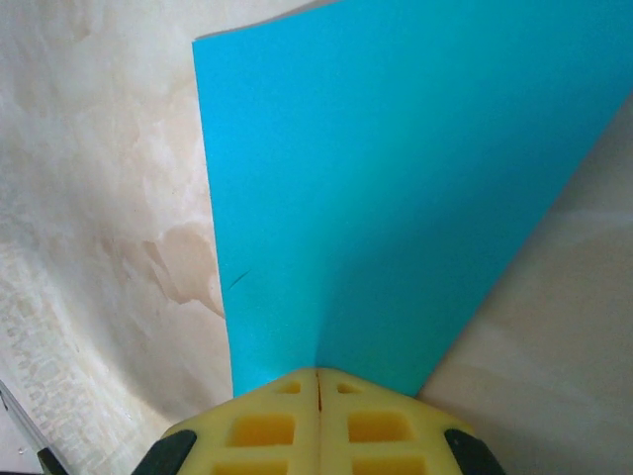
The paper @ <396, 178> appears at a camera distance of 6.5 centimetres.
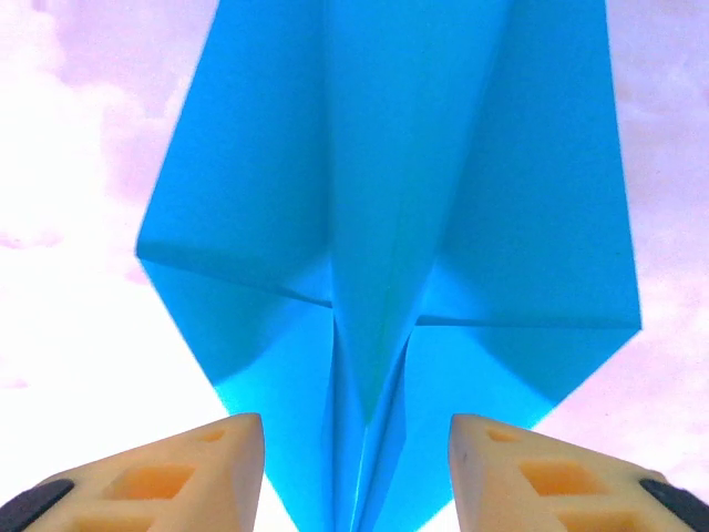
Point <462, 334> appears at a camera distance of 9.9 centimetres.
